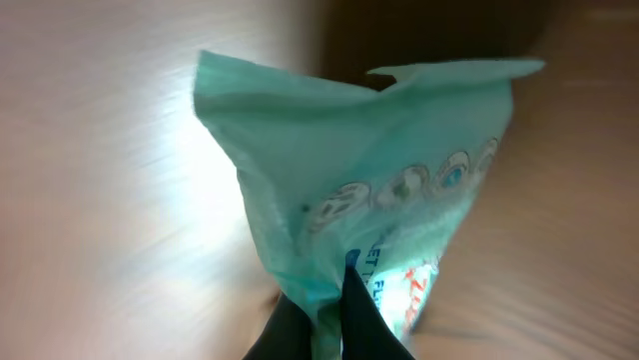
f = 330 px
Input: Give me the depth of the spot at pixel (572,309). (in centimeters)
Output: 14.5 centimeters
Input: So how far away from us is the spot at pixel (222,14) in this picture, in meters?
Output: 0.088 meters
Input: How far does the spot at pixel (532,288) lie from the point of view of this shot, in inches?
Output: 5.5 inches
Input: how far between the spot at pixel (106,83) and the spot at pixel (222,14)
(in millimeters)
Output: 45 millimeters
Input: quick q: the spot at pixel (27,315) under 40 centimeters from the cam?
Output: yep
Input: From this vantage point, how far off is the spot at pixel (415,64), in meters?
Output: 0.091 meters
